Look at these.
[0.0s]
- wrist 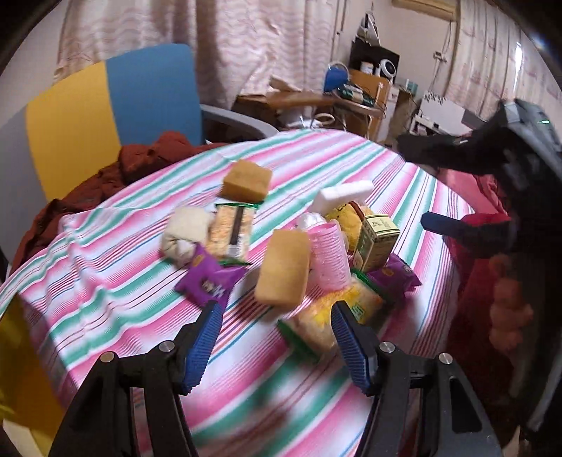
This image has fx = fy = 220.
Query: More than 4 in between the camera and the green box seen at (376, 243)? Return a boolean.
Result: true
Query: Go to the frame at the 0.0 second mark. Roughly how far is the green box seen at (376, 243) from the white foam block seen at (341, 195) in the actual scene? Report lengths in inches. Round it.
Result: 3 in
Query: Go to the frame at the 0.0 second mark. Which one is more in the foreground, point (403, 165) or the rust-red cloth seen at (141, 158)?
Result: the rust-red cloth seen at (141, 158)
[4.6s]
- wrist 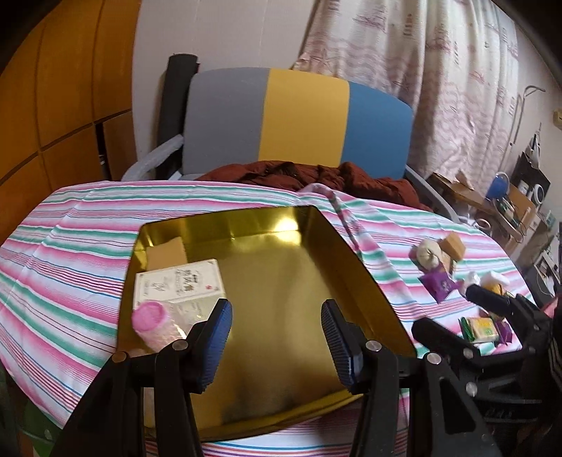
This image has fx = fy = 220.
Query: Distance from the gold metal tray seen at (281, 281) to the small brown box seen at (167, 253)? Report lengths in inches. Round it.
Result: 6 in
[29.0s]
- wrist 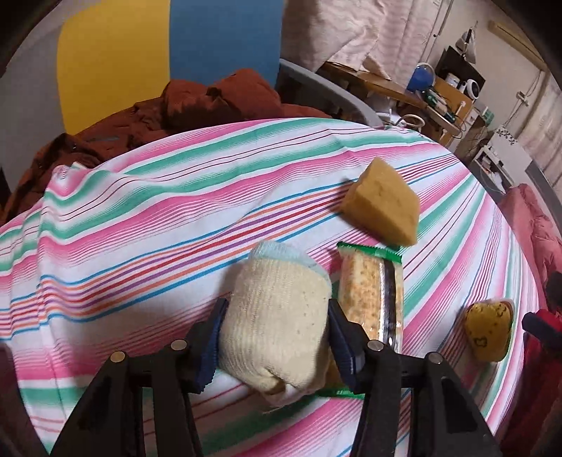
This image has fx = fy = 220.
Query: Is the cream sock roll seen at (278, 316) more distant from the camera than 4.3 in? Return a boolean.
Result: false
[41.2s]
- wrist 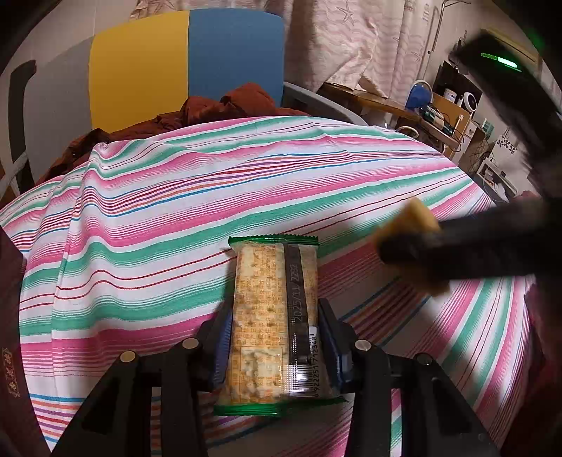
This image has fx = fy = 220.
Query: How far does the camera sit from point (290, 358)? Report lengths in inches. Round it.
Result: 3 in
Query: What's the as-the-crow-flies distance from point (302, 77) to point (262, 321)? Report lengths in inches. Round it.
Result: 38 in
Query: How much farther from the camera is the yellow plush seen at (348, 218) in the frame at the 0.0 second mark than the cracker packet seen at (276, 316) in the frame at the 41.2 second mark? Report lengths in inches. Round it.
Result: 6 in
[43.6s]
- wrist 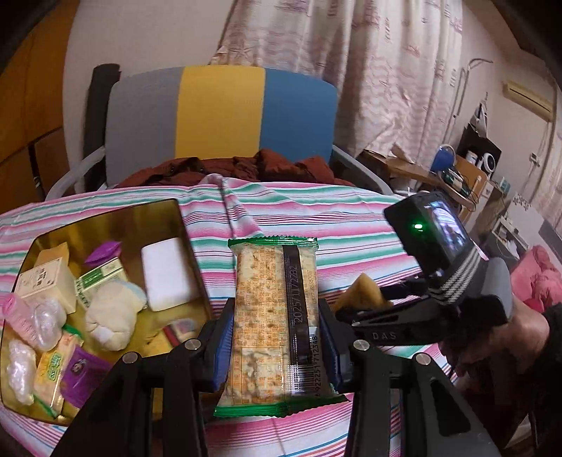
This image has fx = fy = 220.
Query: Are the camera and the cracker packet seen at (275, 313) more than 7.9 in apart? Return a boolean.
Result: false
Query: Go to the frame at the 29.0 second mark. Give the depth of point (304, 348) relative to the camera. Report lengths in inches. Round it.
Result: 3 in
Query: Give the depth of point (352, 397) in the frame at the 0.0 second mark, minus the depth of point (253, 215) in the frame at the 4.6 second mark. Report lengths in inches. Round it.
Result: -7 in
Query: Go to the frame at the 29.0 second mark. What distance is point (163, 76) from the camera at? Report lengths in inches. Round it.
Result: 17 in
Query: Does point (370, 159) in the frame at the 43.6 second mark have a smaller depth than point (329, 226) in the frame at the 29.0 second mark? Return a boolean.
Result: false
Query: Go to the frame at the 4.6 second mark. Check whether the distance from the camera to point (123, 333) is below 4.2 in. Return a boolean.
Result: false
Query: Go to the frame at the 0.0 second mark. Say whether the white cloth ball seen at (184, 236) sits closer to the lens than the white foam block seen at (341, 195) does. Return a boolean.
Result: true
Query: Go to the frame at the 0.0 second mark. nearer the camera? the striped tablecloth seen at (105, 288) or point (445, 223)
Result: point (445, 223)
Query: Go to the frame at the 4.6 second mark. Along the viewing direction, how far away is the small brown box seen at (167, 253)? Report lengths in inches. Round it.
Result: 10 in
